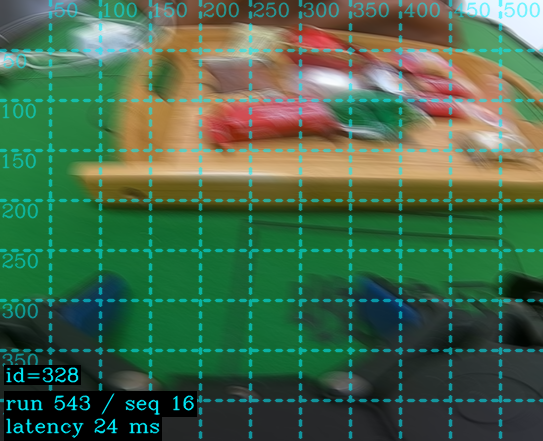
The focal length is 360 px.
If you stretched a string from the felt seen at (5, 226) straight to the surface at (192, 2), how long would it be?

29.6 centimetres

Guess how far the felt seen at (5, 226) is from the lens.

17.1 centimetres

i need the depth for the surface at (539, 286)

12.3 centimetres

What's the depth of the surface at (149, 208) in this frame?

19.0 centimetres

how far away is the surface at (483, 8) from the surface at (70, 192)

97.7 centimetres

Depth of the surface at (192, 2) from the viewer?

32.7 centimetres

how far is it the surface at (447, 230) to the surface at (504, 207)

5.5 centimetres

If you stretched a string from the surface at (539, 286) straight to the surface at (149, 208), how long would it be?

20.0 centimetres

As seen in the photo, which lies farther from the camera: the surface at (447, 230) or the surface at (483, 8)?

The surface at (483, 8)

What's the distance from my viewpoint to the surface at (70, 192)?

19.5 centimetres

